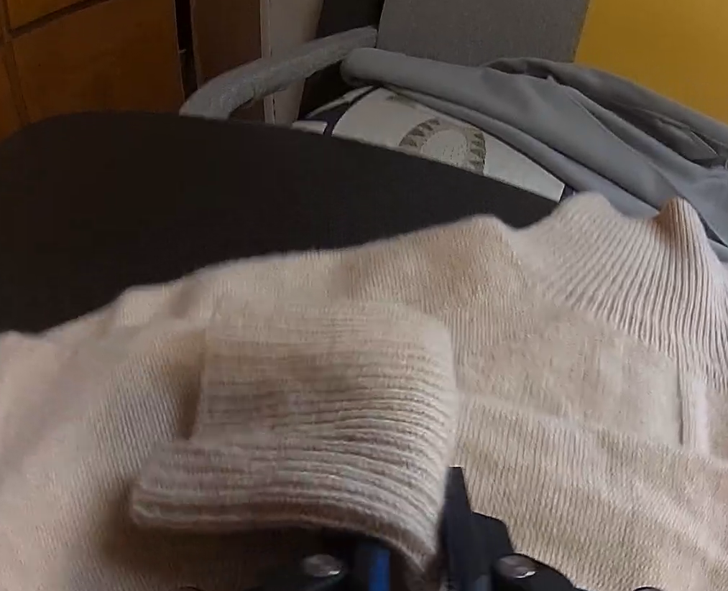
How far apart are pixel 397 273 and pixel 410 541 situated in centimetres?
13.1

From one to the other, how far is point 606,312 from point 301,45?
69.0cm

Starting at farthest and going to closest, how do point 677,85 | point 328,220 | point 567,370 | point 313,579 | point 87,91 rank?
point 87,91 > point 677,85 > point 328,220 > point 567,370 > point 313,579

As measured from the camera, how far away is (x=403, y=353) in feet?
0.376

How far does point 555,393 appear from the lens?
0.155m

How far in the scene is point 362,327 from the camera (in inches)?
4.88

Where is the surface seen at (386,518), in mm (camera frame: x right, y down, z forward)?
(4, 46, 83)

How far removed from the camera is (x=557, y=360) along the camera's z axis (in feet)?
0.546

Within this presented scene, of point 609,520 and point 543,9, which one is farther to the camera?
point 543,9

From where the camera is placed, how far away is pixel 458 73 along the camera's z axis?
615 mm

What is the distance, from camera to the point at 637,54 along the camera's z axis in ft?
1.820

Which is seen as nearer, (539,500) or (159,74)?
(539,500)

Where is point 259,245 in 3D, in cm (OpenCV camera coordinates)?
(-5.9, -2.9, 24.5)

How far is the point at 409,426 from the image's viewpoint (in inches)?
3.97

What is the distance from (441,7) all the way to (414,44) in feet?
0.302

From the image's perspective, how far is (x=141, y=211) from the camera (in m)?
0.279

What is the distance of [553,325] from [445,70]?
57.9 centimetres
